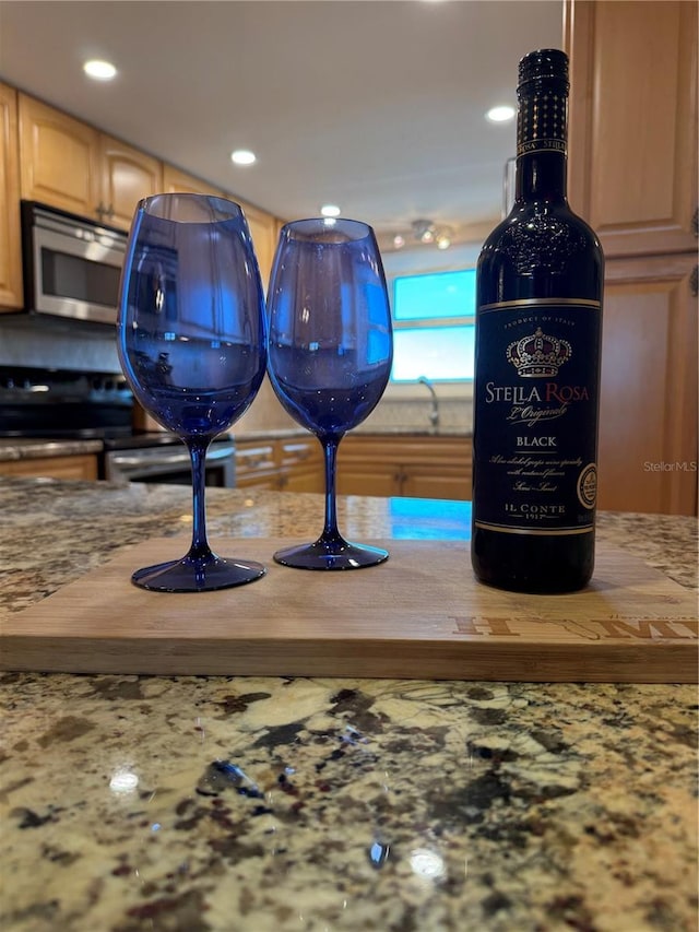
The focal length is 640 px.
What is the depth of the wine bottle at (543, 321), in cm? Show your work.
Opposite edges: (543, 51), (532, 595)
Physical span ≈ 35.0 cm
Apparent span = sqrt((543 - 532)^2 + (595 - 51)^2) = 544 px
Distance from the camera = focal length * physical span / apparent span = 640 * 35.0 / 544 = 41.2 cm
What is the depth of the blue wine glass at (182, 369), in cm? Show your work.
Opposite edges: (192, 193), (192, 594)
Physical span ≈ 28.3 cm
Apparent span = 594 - 193 = 401 px
Distance from the camera = focal length * physical span / apparent span = 640 * 28.3 / 401 = 45.2 cm
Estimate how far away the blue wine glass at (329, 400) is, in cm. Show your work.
Opposite edges: (327, 216), (327, 571)
Physical span ≈ 28.8 cm
Apparent span = 571 - 216 = 355 px
Distance from the camera = focal length * physical span / apparent span = 640 * 28.8 / 355 = 51.9 cm
